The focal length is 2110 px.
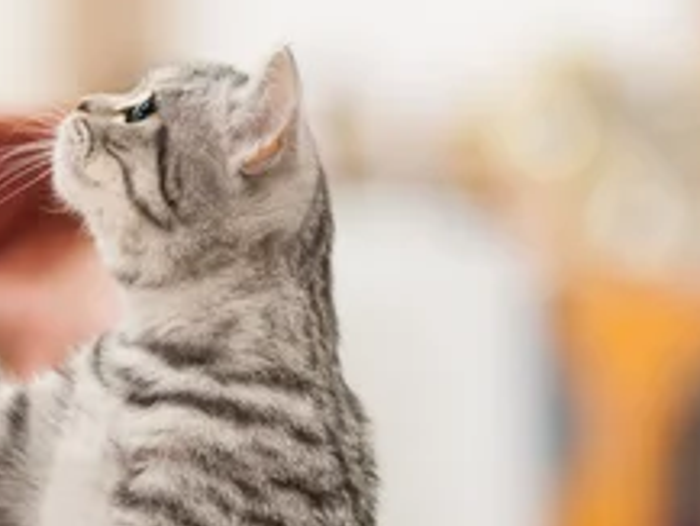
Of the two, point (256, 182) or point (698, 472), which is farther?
point (698, 472)

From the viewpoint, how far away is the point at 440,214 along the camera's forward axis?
1475 millimetres

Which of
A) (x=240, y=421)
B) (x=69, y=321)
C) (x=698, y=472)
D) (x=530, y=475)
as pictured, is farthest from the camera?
(x=698, y=472)

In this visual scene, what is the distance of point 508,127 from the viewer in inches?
141

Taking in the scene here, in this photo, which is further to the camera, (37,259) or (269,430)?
(37,259)

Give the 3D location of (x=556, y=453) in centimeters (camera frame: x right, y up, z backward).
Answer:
(39, -36, -396)

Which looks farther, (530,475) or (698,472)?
(698,472)

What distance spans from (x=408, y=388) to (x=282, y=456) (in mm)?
490

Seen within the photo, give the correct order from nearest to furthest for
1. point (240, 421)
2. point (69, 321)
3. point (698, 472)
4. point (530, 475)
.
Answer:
point (240, 421) → point (69, 321) → point (530, 475) → point (698, 472)

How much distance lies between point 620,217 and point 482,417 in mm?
2477

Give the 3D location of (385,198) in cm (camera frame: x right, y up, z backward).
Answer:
(2, 4, -129)

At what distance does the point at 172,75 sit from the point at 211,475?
0.11m

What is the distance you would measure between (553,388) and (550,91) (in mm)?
707

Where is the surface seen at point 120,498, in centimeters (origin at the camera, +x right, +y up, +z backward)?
(-5, -5, -46)

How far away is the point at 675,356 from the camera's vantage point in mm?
3822

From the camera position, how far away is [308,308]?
1.60ft

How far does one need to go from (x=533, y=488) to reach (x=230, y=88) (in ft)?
8.24

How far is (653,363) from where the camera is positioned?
12.5ft

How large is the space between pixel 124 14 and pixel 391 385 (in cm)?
44

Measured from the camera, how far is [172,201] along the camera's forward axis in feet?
1.60

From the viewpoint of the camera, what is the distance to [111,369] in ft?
1.60

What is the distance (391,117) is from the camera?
7.27ft

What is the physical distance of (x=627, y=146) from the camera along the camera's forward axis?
3.58 m
